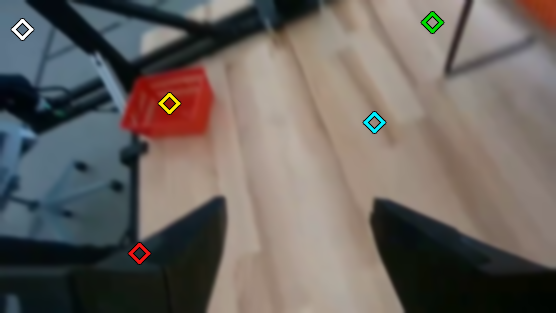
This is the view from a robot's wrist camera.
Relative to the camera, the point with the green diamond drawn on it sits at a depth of 0.455 m.
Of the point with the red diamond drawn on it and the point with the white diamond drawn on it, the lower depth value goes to the point with the red diamond drawn on it.
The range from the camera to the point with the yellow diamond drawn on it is 0.556 m.
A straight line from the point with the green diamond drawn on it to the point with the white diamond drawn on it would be 4.166 m long.
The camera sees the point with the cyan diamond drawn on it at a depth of 0.410 m.
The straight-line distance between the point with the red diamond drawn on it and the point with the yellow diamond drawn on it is 0.541 m.
